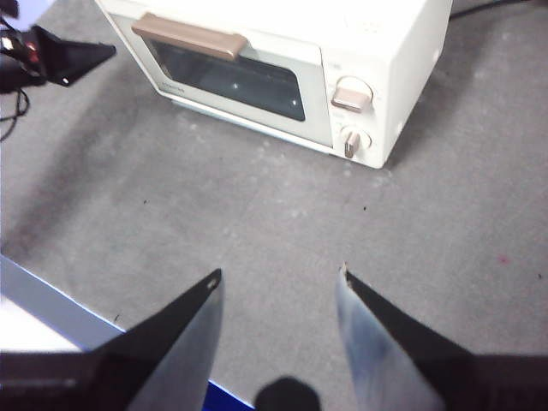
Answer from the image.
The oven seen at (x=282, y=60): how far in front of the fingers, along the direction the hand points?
It's 29 cm.
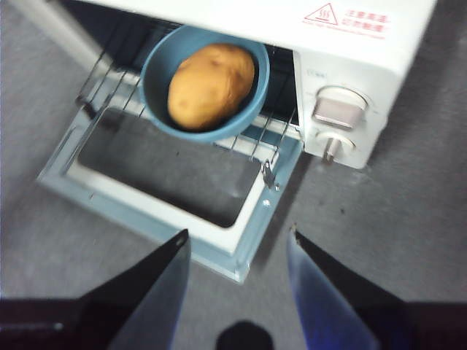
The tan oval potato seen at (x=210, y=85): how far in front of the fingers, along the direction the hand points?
It's 17 cm.
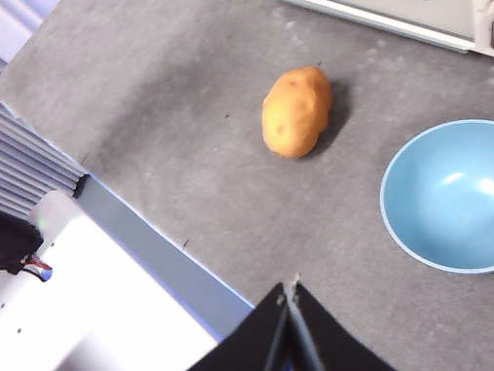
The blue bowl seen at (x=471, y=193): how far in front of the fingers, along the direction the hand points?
It's 24 cm.
